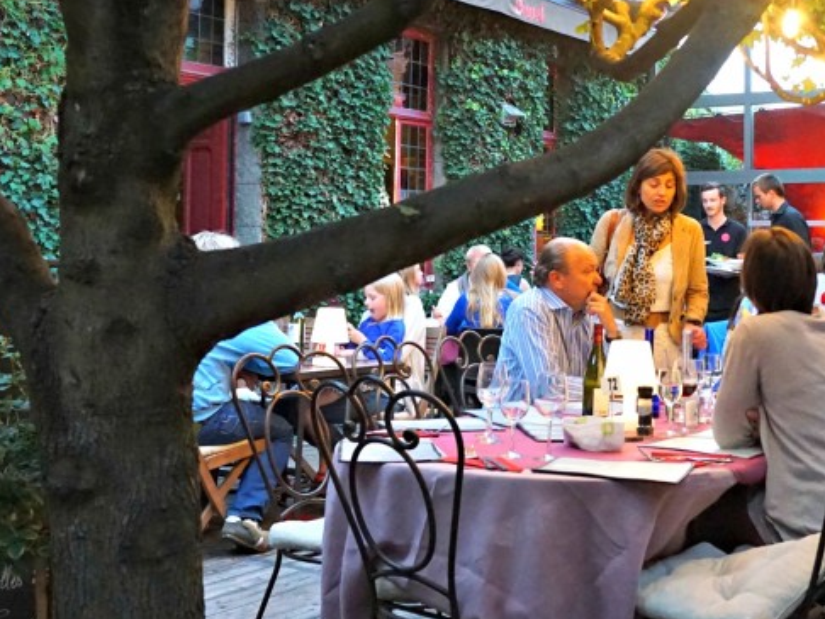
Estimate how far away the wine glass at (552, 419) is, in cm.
402.5
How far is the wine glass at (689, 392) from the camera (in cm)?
443.4
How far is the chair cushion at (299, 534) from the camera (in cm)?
368.4
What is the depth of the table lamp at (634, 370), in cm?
402.3
